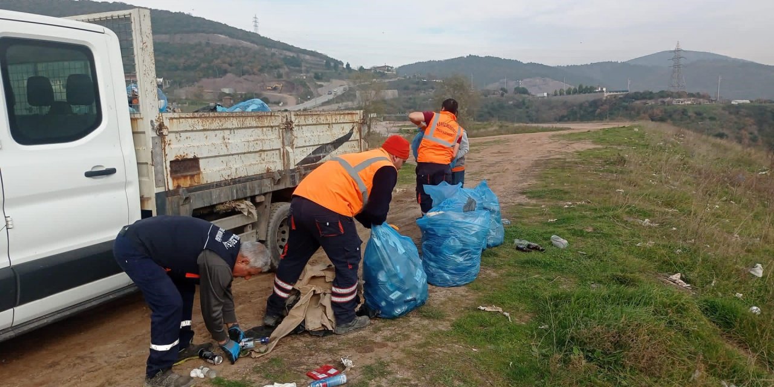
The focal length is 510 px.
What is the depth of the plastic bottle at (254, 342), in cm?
323.8
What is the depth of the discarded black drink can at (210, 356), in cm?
310.2
